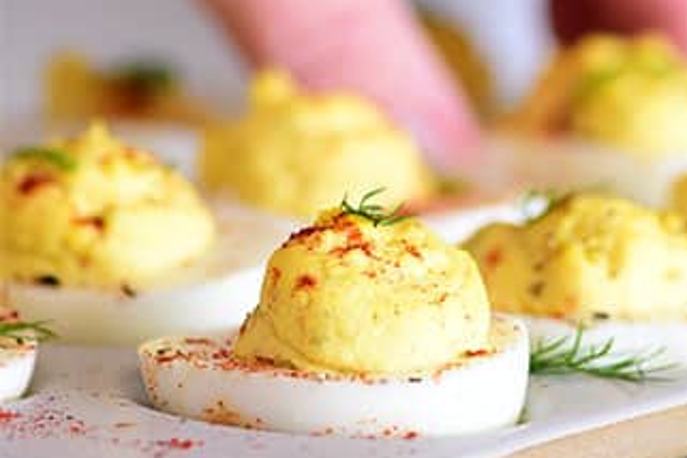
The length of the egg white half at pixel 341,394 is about 2.1 inches.
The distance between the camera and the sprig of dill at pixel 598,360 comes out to 26.8 inches.
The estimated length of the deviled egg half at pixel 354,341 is 2.1 inches.
